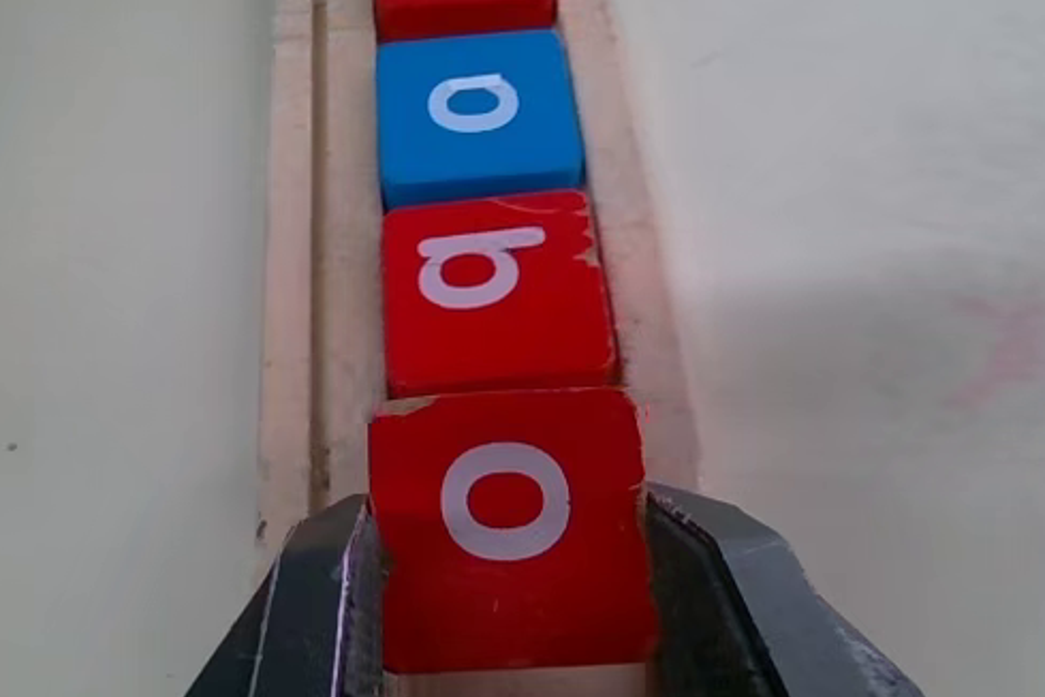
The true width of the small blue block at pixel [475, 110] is 3.1 centimeters.
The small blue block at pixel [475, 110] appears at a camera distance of 13.5 centimeters.
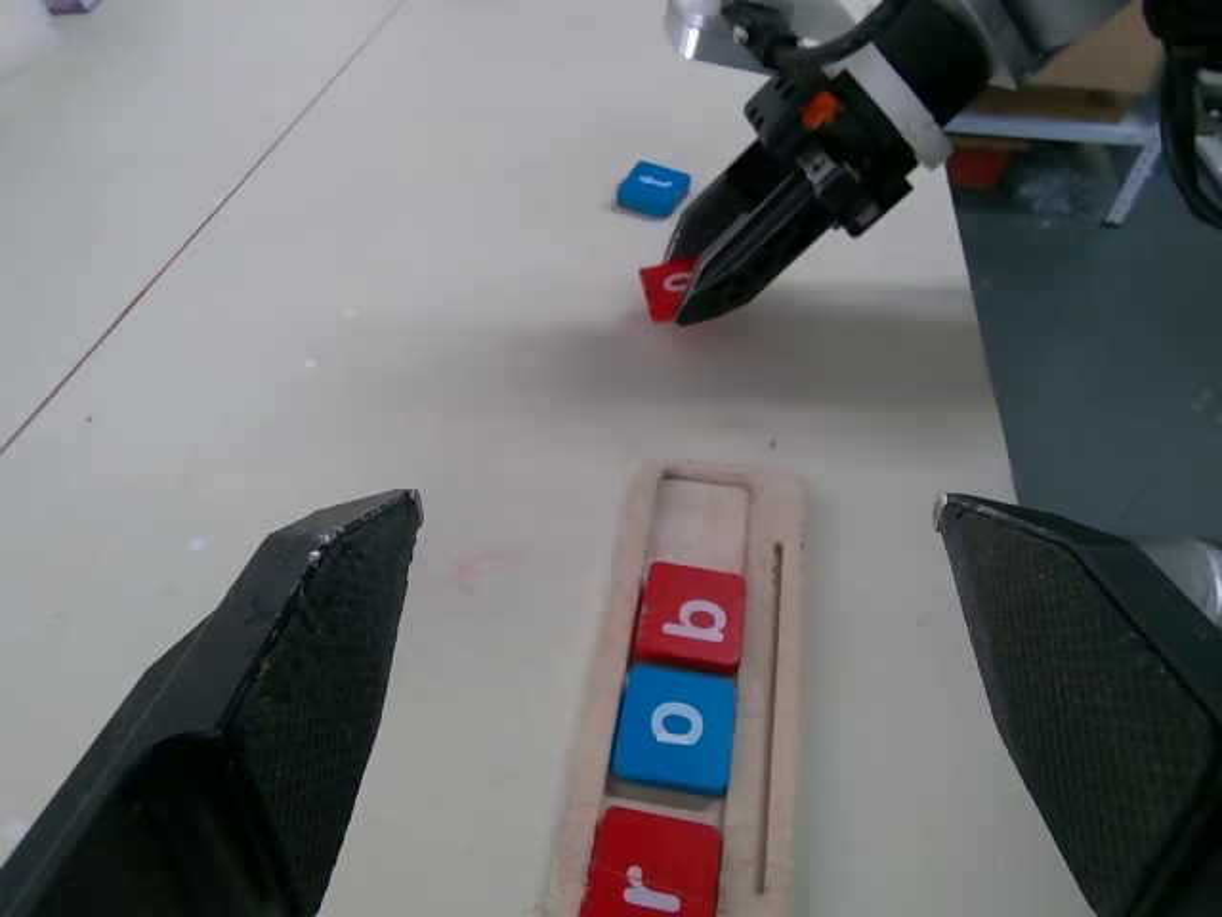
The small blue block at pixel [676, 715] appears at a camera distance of 20.6 centimeters.
